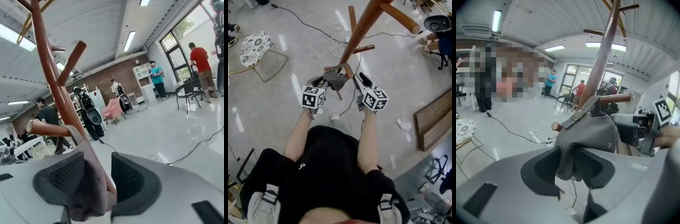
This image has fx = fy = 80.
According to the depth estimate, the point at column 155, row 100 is 3.90 m from the camera.
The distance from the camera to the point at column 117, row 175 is 0.09 m.
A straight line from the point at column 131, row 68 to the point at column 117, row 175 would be 4.91 m long.
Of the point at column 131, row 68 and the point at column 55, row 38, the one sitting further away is the point at column 131, row 68.
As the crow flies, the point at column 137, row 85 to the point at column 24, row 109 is 6.88 m.
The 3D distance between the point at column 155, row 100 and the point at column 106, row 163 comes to 3.65 m.
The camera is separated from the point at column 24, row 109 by 3.60 m.
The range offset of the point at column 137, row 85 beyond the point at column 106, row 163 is 3.06 m.
